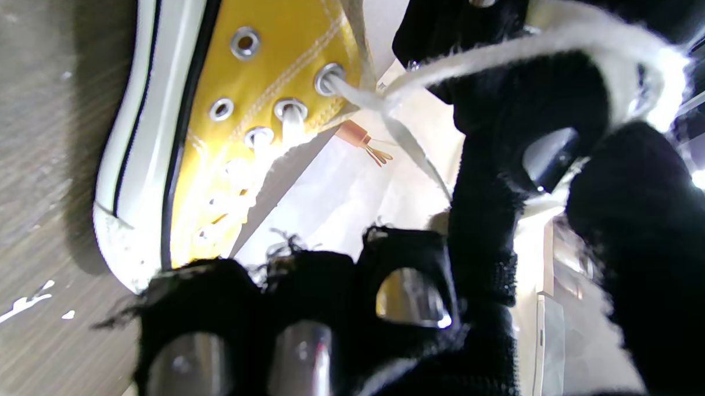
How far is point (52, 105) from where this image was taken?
0.086 metres

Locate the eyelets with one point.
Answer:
(290, 106)

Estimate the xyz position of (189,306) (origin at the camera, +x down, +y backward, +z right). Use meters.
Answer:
(0.027, -0.077, -0.040)

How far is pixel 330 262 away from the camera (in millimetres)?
91

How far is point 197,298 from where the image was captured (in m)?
0.078

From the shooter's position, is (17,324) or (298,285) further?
(17,324)

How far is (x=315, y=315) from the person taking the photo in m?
0.078

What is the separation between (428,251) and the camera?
0.089 metres

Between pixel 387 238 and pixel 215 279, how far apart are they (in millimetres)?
49

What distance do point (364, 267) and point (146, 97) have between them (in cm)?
8.7

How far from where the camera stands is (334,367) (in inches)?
2.87

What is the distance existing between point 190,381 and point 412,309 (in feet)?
0.176

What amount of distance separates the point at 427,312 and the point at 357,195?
50.7cm

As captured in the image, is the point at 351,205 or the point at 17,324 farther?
the point at 351,205

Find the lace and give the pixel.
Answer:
(533, 42)

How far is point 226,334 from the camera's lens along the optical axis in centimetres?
7.6

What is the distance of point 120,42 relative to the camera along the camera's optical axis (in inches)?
3.72

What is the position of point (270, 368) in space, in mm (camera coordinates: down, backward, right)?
(41, -74, -19)
